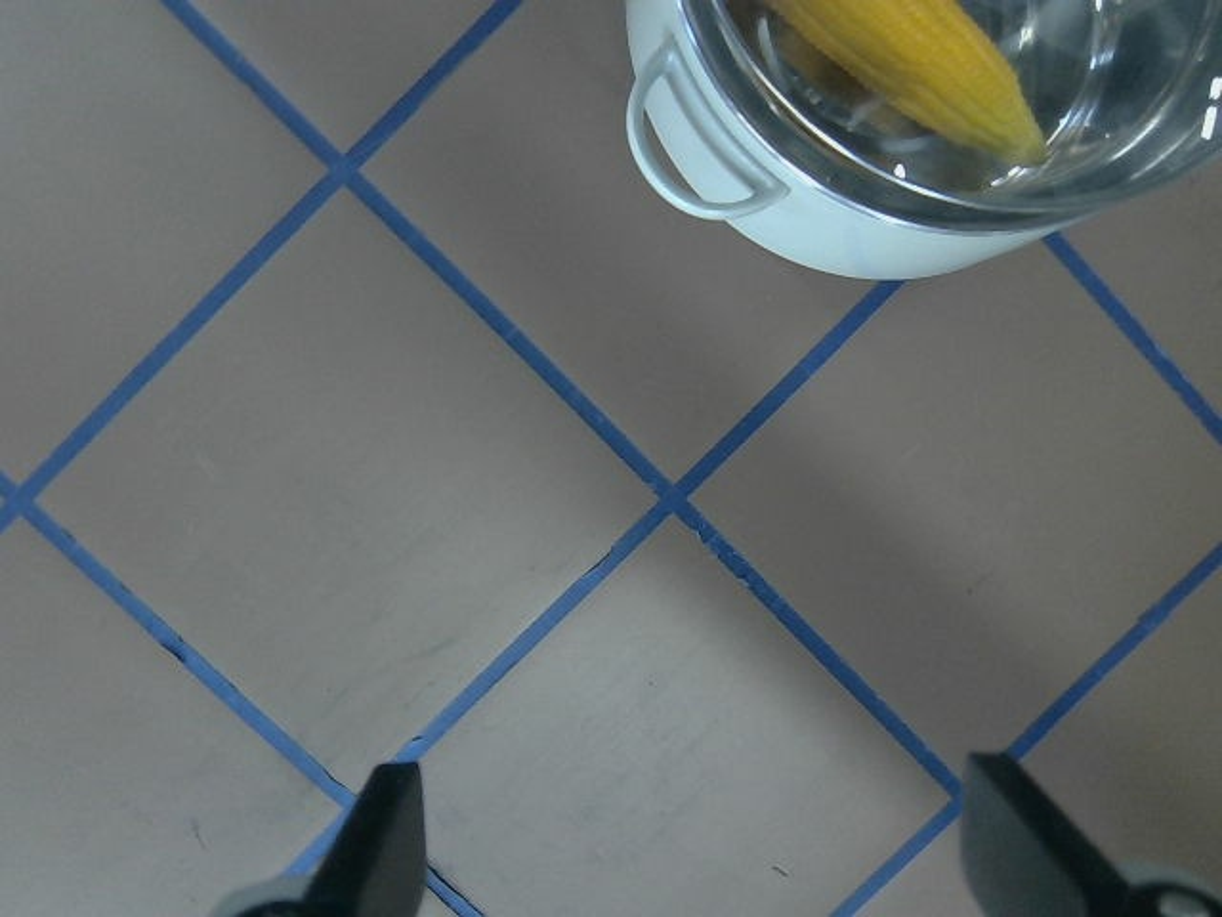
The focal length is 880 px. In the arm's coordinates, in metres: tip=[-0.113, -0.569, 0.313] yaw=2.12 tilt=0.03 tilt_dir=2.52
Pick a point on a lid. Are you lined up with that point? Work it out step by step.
Lid: pixel (1117, 75)
Going straight down, the gripper lands at: (622, 515)
Error right in the image ≈ 0.216 m
Error up in the image ≈ 0.204 m
Image right, in the arm's axes = (cos(yaw), sin(yaw)) = (cos(2.12), sin(2.12)) = (-0.522, 0.853)
Image up, in the arm's axes = (-sin(yaw), cos(yaw)) = (-0.853, -0.522)
Move = error right × image right + error up × image up = 0.216 × (-0.522, 0.853) + 0.204 × (-0.853, -0.522) = (-0.287, 0.078) m
New position = tip + move = (-0.113, -0.569) + (-0.287, 0.078) = (-0.400, -0.491) m
Length of the move = √((-0.287)² + 0.078²) = 0.297 m
Lined up (within 0.02 m)? 0.297 ≥ 0.02, so no
